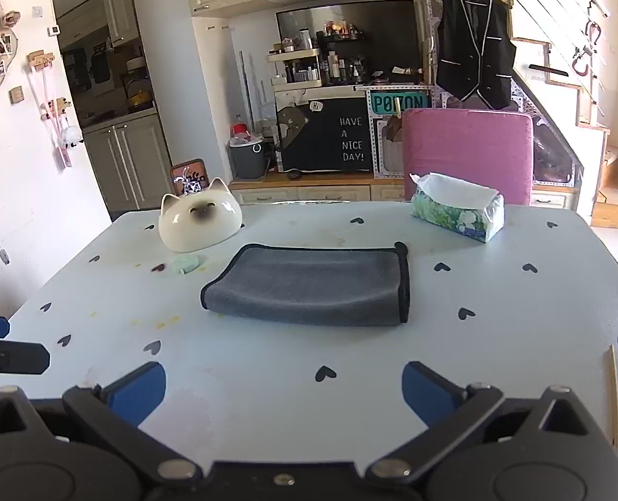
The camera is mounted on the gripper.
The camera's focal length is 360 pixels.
What is the range offset of the spot at pixel (178, 114) behind the towel at (311, 287)? In centimetres, please. No need to be exact. Answer in JSON. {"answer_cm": 174}
Need to know if the spot at pixel (291, 206) is further from the camera than the spot at pixel (484, 174). Answer in JSON. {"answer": false}
What's the camera-distance offset of the spot at pixel (437, 76) beyond the spot at pixel (580, 334)? In centimetres, please. No need to be exact. Answer in JSON. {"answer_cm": 139}
Is it the spot at pixel (50, 393) or the spot at pixel (94, 289) that's closer to the camera? Answer in JSON. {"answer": "spot at pixel (50, 393)"}
How far do you reckon the spot at pixel (94, 289) is from the spot at pixel (178, 114)? In centimetres, please. No need to be exact. Answer in JSON. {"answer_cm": 199}
How far does the spot at pixel (580, 334) sit from the towel at (311, 287)? In centimetres, please. No need to be exact. Answer in JSON. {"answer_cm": 40}
